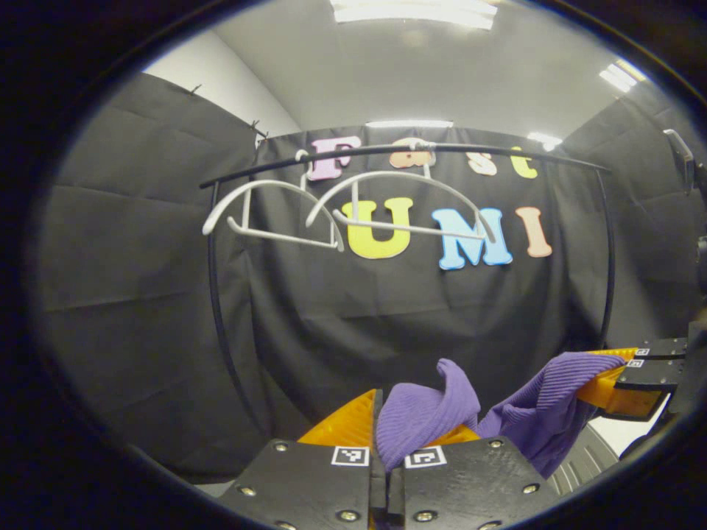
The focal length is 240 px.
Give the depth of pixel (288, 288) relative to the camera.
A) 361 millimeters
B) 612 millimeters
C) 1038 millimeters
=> C) 1038 millimeters
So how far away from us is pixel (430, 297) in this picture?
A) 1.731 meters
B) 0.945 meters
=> B) 0.945 meters
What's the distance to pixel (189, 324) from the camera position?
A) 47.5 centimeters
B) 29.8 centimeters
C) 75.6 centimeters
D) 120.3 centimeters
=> C) 75.6 centimeters
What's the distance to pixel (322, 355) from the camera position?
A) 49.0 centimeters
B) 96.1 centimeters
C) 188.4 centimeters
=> B) 96.1 centimeters
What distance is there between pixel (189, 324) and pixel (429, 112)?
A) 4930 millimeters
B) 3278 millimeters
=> B) 3278 millimeters
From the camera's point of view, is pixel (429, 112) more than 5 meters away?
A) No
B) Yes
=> A) No
